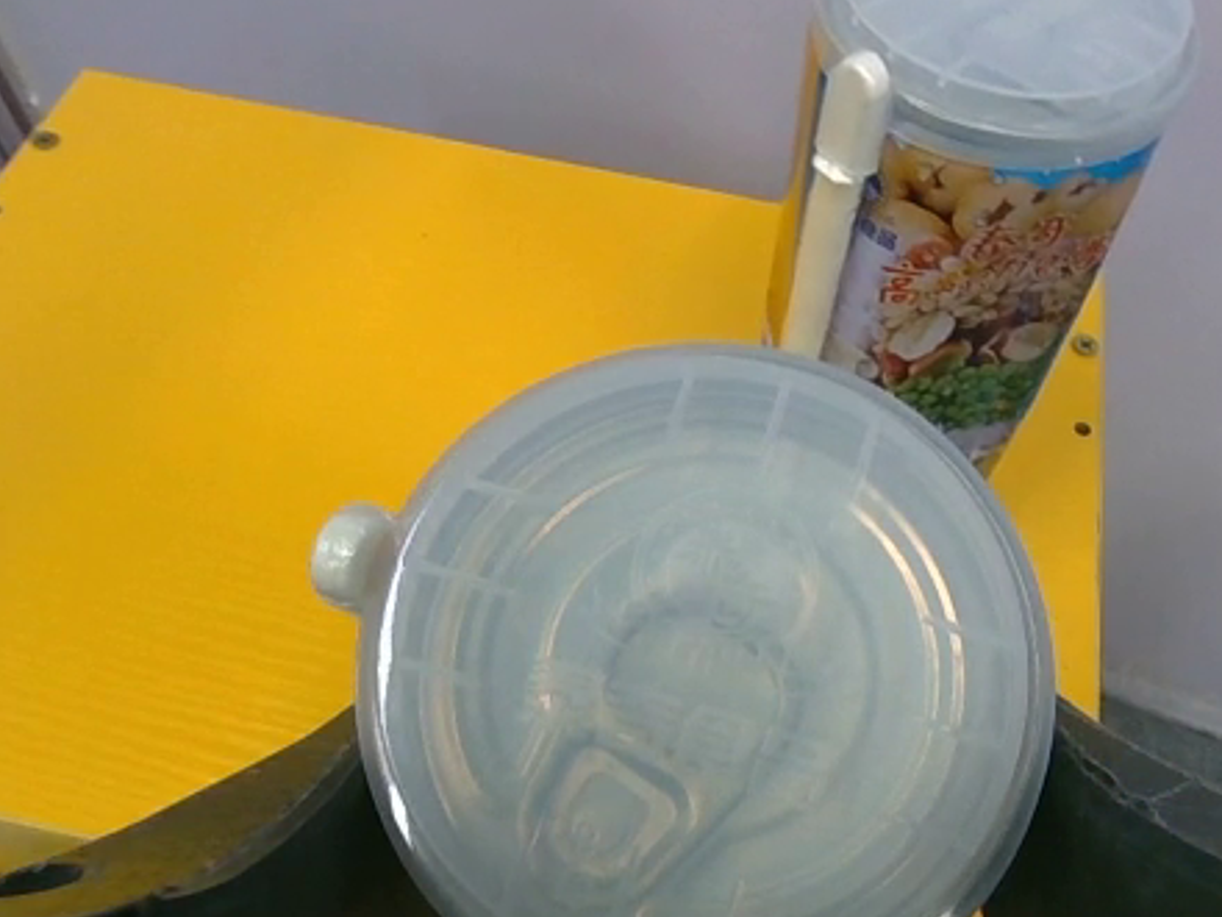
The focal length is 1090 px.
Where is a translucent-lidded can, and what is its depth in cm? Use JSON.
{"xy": [706, 673], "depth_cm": 10.2}
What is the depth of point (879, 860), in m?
0.100
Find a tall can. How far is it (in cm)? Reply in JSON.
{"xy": [1026, 26], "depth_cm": 17.6}
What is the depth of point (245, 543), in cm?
27.6
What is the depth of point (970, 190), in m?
0.178
